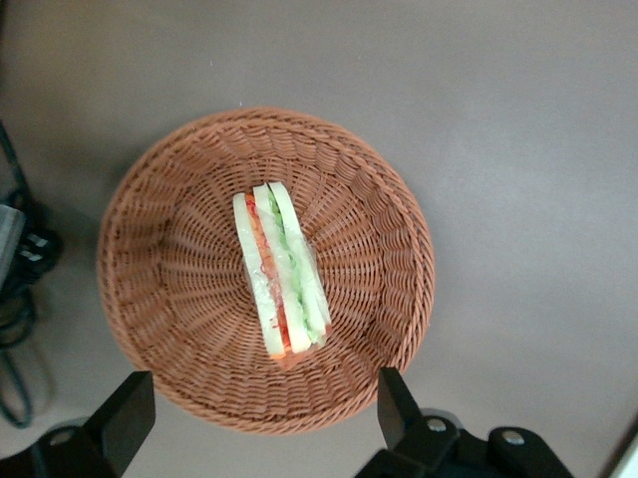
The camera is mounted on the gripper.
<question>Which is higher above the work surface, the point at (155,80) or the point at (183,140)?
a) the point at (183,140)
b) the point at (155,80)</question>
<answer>a</answer>
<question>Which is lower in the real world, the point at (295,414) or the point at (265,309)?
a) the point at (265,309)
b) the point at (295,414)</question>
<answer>b</answer>
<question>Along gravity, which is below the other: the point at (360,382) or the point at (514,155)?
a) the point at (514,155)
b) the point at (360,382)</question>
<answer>a</answer>
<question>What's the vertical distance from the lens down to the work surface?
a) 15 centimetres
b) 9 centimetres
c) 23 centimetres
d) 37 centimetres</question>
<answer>d</answer>
